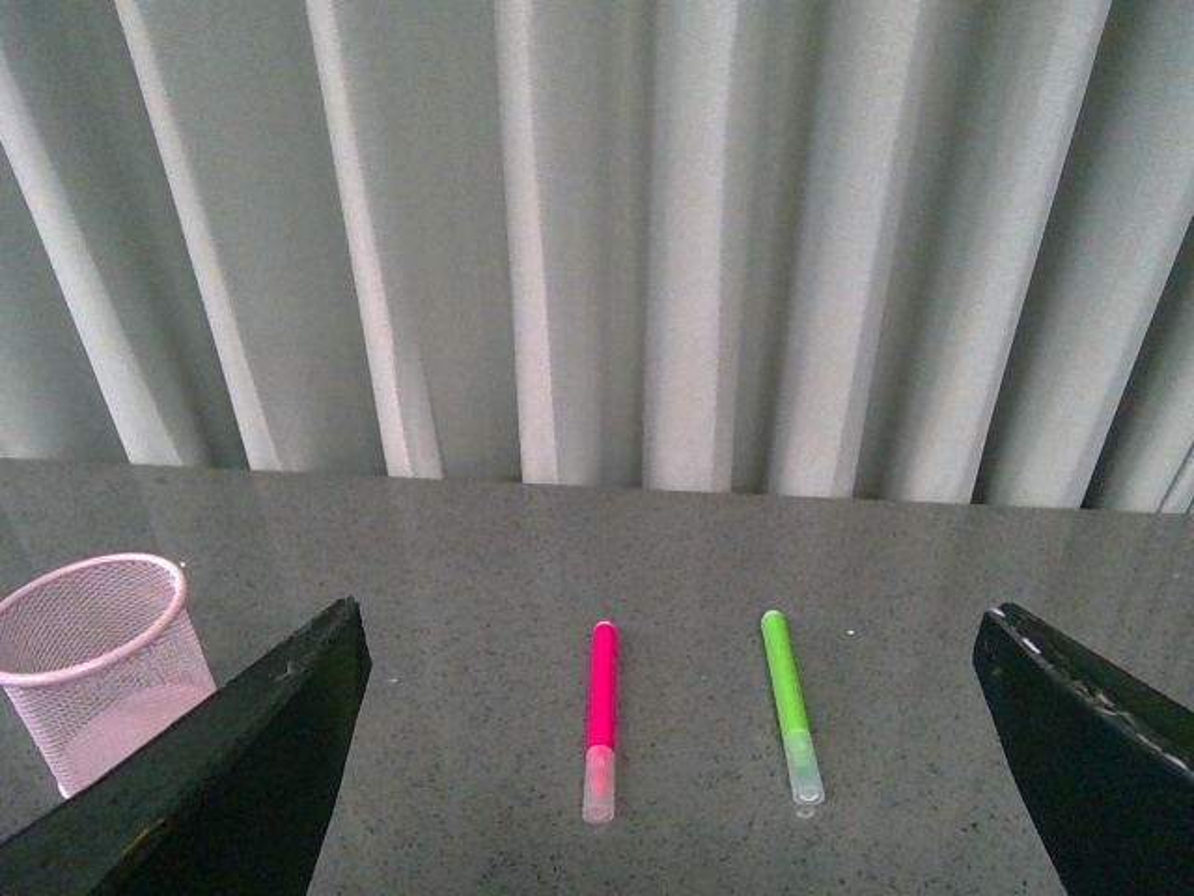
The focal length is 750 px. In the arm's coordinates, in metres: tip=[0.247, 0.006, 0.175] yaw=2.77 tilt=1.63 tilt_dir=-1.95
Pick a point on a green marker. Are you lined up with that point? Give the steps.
Green marker: at (790, 700)
Where the gripper would land if lowered vertically: below the picture
Offset right in the picture ≈ 0.095 m
Offset up in the picture ≈ 0.238 m
Picture right, in the arm's axes = (cos(yaw), sin(yaw)) = (cos(2.77), sin(2.77)) = (-0.932, 0.363)
Picture up, in the arm's axes = (-sin(yaw), cos(yaw)) = (-0.363, -0.932)
Move = offset right × picture right + offset up × picture up = 0.095 × (-0.932, 0.363) + 0.238 × (-0.363, -0.932) = (-0.175, -0.187) m
New position = tip + move = (0.247, 0.006) + (-0.175, -0.187) = (0.072, -0.181) m
Distance to move = √((-0.175)² + (-0.187)²) = 0.256 m
Lined up (within 0.02 m)? 0.256 ≥ 0.02, so no
